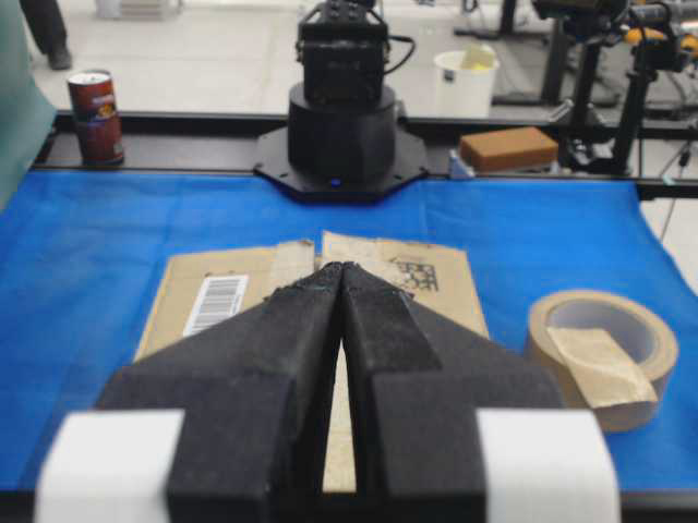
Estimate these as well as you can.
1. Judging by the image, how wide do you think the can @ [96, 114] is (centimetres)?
5.4 cm.
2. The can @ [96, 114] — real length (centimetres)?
11.8 cm.
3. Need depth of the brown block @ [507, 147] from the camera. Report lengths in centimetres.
85.1 cm.
